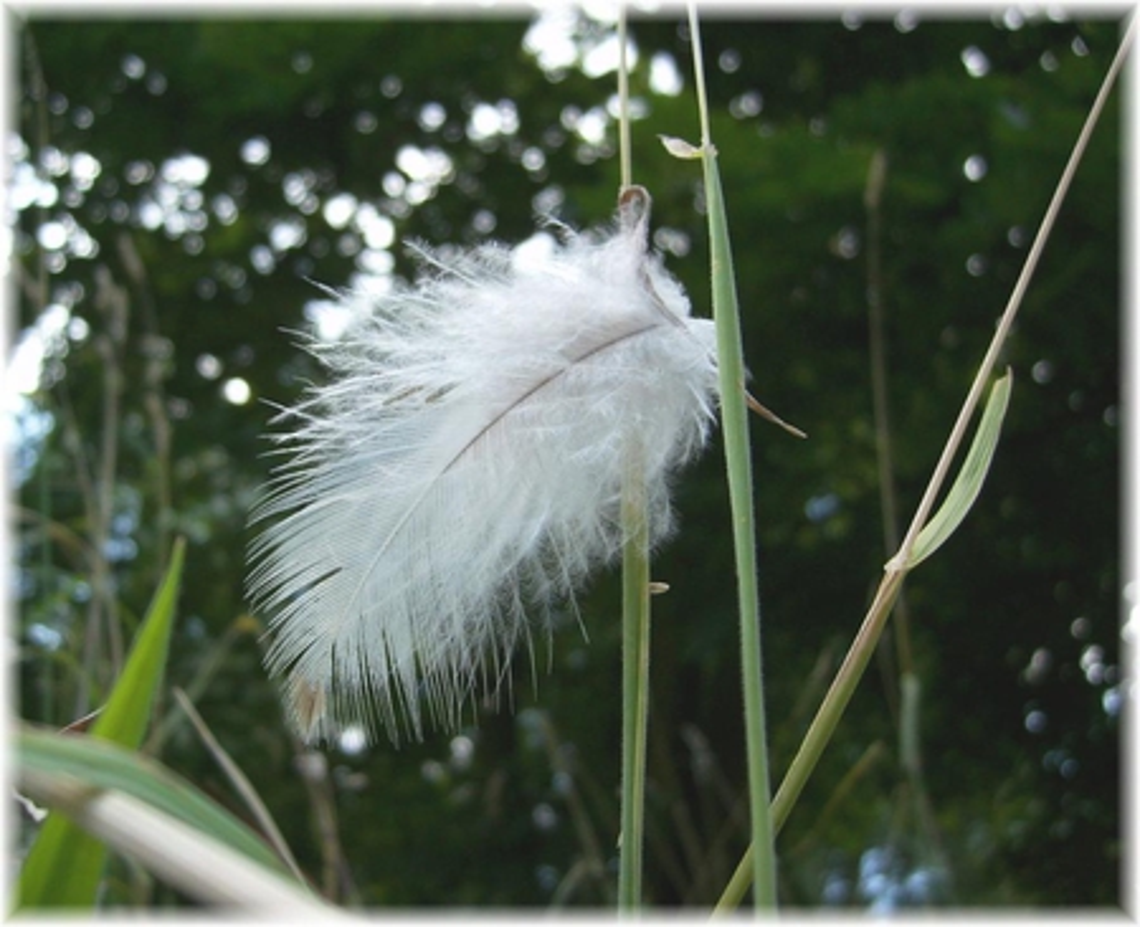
Q1. If I'm looking through this camera, how far away is the bamboo-like stem at x=920, y=512? Measure in inches.
A1. about 7.1 inches

Q2. If I'm looking through this camera, how far away is the point at x=505, y=363? Measure in inches.
A2. about 8.0 inches

Q3. If I'm looking through this camera, how far away is the point at x=386, y=626? Measure in inches.
A3. about 7.7 inches

Q4. If I'm looking through this camera, how far away is the point at x=482, y=376? Measure in inches.
A4. about 8.0 inches

Q5. If I'm looking through this camera, how far away is the point at x=495, y=657? Measure in inches.
A5. about 8.0 inches

Q6. How much is the distance from the point at x=495, y=657 to the bamboo-like stem at x=920, y=512? Measure in inches.
A6. about 2.0 inches

